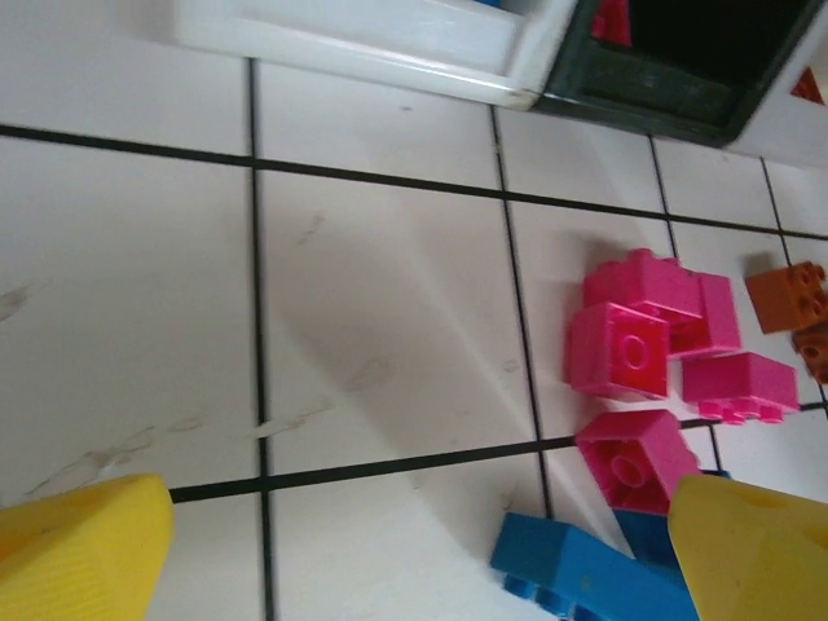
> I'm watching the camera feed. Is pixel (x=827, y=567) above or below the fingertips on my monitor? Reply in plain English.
Pixel (x=827, y=567) appears below the fingertips in the frame.
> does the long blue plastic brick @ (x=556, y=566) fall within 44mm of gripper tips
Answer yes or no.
No
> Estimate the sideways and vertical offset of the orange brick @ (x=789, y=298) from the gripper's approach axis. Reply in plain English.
To line the gripper up with the orange brick @ (x=789, y=298) in its own frame, it should move 18.7cm to the right and 3.4cm down.
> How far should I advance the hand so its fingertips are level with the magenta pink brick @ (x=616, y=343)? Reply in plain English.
To be level with the magenta pink brick @ (x=616, y=343), the gripper must still advance 9.7cm.
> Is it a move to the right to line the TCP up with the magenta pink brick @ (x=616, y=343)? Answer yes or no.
Yes
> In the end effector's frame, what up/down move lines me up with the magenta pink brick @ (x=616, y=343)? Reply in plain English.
The gripper's vertical error to the magenta pink brick @ (x=616, y=343), expressed in its own frame, is 2.2cm down.
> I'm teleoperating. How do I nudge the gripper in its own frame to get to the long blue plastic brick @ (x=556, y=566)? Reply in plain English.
In the end effector's own frame, reaching the long blue plastic brick @ (x=556, y=566) takes a move of 4.0cm to the right, 5.9cm down and 3.1cm forward.
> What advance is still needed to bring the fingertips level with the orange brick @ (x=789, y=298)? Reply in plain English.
The gripper's remaining advance to be level with the orange brick @ (x=789, y=298) is 16.3cm.
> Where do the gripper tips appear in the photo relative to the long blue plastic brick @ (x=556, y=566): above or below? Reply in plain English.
In the photo, the gripper tips are above the long blue plastic brick @ (x=556, y=566).
